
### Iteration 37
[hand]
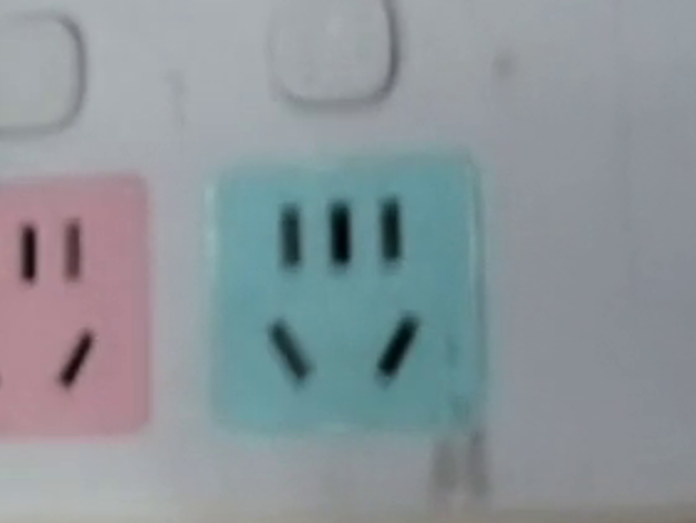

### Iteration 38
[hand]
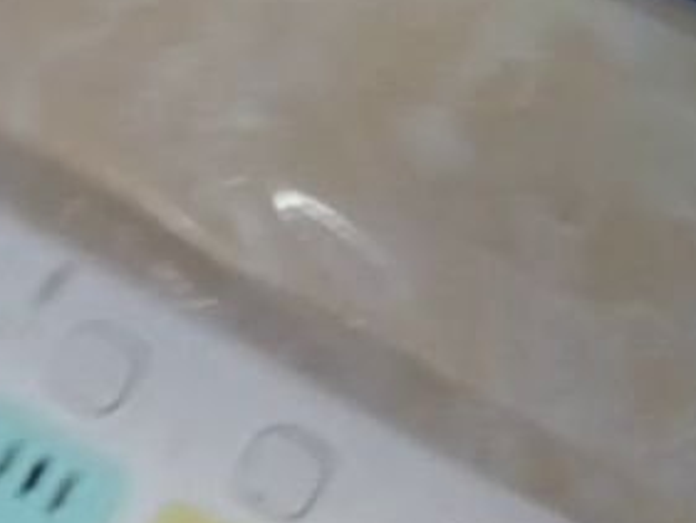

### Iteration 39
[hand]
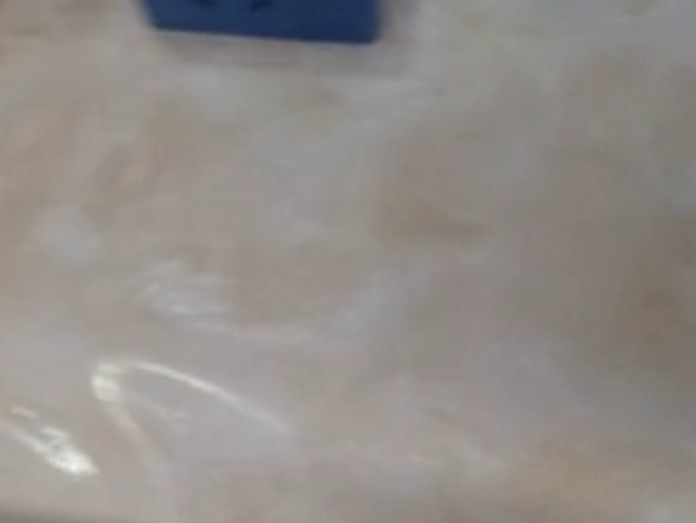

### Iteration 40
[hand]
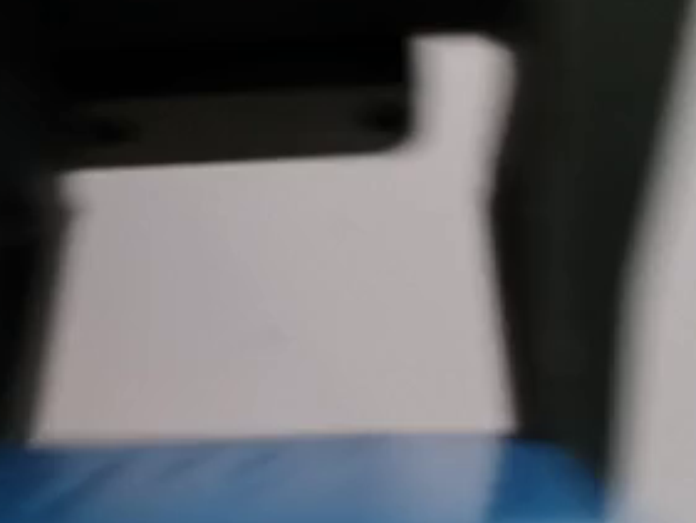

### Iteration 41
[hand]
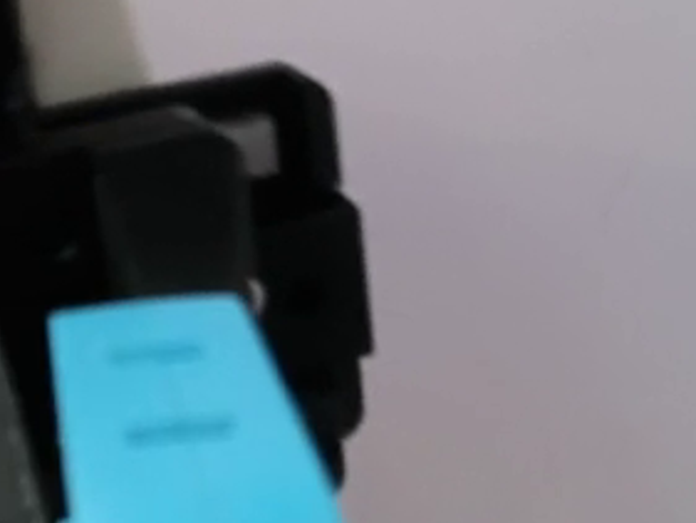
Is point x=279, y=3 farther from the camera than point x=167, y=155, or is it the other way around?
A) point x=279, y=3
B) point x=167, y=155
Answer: A
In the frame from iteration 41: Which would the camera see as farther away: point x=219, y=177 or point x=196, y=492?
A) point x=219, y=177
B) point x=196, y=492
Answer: A
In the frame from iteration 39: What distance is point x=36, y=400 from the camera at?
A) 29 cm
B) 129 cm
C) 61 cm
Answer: A
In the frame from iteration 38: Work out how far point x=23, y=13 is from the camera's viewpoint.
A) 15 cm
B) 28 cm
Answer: B
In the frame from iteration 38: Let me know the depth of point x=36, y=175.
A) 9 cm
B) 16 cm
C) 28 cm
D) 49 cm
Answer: C
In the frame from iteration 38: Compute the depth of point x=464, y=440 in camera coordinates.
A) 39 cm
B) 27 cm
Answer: B
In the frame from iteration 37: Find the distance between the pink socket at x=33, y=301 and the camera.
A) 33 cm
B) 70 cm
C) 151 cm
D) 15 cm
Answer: D
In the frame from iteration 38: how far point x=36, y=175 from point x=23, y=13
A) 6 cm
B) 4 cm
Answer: B
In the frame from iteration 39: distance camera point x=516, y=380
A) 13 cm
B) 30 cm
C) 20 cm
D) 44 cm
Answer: B
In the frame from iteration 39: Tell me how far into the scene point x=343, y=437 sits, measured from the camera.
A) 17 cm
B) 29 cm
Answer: B
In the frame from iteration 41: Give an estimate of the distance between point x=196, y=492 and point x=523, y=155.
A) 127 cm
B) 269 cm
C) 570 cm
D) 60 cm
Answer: D
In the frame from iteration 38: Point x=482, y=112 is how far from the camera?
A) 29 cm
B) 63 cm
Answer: A
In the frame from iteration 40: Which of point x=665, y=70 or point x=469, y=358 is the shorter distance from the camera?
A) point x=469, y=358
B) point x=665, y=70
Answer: B
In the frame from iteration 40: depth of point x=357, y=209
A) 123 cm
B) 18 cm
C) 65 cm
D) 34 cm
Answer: C
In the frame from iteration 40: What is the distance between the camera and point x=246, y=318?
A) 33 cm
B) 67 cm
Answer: B
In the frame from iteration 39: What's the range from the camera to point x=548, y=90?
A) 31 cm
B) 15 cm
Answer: A
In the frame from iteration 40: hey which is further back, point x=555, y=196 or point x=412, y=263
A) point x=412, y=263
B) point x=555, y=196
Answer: A
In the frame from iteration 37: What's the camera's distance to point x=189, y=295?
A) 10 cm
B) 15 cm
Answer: B
